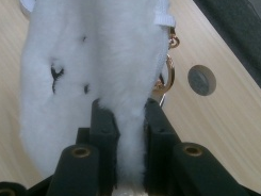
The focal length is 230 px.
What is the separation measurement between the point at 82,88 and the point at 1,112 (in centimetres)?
18.8

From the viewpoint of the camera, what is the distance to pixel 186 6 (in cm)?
39.4

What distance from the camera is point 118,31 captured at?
87 mm

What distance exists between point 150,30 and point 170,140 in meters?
0.042

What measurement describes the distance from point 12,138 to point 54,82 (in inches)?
6.43

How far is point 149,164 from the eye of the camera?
8.0 centimetres

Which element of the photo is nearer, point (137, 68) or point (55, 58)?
point (137, 68)

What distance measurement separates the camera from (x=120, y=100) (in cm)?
9.0

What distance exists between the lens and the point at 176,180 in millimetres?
71

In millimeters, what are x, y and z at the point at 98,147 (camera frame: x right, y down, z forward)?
(-11, 17, 77)

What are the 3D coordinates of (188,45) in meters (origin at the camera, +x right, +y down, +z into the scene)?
(0.088, -0.082, 0.374)

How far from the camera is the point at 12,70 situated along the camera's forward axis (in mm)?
271

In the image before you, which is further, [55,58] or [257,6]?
[257,6]

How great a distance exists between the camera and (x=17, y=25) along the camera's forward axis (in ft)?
0.942

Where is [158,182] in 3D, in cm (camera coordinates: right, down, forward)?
(0.9, 2.9, 8.2)

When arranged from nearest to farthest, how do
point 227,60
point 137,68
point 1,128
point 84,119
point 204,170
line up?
point 204,170
point 137,68
point 84,119
point 1,128
point 227,60

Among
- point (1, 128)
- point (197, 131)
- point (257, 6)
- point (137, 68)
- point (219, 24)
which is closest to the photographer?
point (137, 68)

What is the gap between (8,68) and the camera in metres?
0.270

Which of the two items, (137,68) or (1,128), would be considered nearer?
(137,68)

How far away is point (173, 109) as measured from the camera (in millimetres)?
337

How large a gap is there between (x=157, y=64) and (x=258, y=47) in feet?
5.158

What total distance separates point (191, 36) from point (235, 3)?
1312mm
